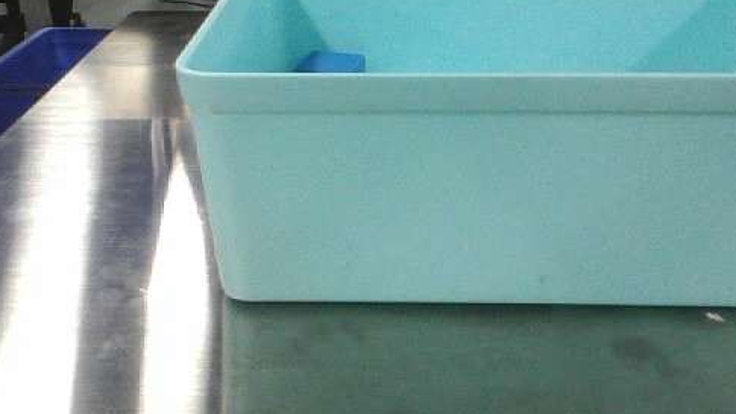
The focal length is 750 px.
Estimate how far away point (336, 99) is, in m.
0.253
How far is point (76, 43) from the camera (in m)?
1.479
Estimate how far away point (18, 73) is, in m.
1.311
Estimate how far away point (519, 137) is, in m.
0.260
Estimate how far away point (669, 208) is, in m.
0.273
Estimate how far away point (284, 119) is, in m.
0.257
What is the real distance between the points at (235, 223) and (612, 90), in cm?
14.1
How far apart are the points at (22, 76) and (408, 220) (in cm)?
121.4
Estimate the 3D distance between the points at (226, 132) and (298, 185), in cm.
3.3
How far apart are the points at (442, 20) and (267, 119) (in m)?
0.246
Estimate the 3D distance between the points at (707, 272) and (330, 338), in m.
0.147
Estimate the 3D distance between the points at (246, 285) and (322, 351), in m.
0.042
